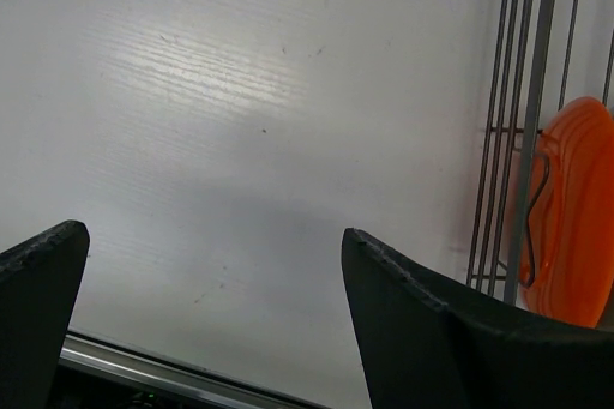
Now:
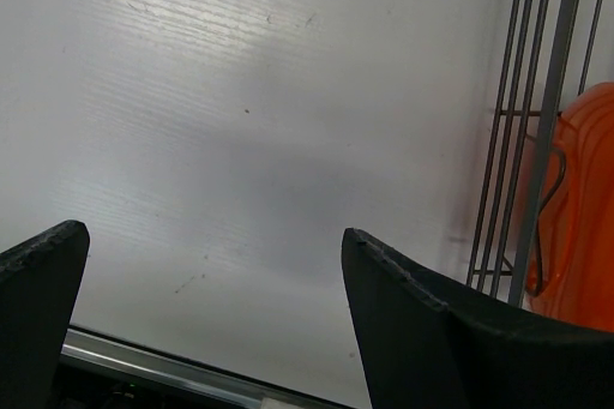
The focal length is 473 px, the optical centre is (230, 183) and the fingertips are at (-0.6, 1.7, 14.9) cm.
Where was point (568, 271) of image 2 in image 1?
[555, 262]
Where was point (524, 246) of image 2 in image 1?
[516, 242]
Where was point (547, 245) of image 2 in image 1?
[537, 239]
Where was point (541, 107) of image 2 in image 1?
[524, 124]
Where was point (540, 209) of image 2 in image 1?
[528, 210]
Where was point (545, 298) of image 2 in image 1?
[536, 286]
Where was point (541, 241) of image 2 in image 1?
[531, 236]
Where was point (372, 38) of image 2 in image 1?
[375, 67]
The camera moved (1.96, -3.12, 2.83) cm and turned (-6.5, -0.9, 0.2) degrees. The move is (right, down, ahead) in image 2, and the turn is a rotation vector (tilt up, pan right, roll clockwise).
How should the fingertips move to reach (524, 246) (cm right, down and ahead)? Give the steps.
Match in image 1: (516, 242)
Lens distortion: small
Without the rotation = (516, 242) rotated by (6.5, 0.9, -0.2) degrees = (524, 187)
Shift in y = 187 − 246 = -59 px
Pixels from centre = 187 − 183 = 4 px
Depth = (focal length × move down − pixels from centre × move ahead) ÷ shift = (473 × (-3.12) − 4 × 2.83) ÷ (-59) = (-1475.76 − 11.32) ÷ (-59) = -1487.08 ÷ (-59) = 25.2 cm
Right of the camera ≈ 15.9 cm
Down from the camera ≈ 3.4 cm
From the fingertips = (right, down, depth) − fingertips = (15.9, 3.4, 25.2) − (-0.6, 1.7, 14.9) = (16.5, 1.7, 10.3) cm
Between the fingers? no
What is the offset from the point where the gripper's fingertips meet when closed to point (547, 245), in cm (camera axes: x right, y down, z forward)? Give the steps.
Match in image 1: (537, 239)
Lens distortion: small
Without the rotation = (537, 239) rotated by (6.5, 0.9, -0.2) degrees = (546, 184)
Shift in y = 184 − 245 = -61 px
Pixels from centre = 184 − 183 = 1 px
Depth = (focal length × move down − pixels from centre × move ahead) ÷ shift = (473 × (-3.12) − 1 × 2.83) ÷ (-61) = (-1475.76 − 2.83) ÷ (-61) = -1478.59 ÷ (-61) = 24.2 cm
Right of the camera ≈ 16.4 cm
Down from the camera ≈ 3.2 cm
From the fingertips = (right, down, depth) − fingertips = (16.4, 3.2, 24.2) − (-0.6, 1.7, 14.9) = (17.0, 1.5, 9.3) cm
Between the fingers? no
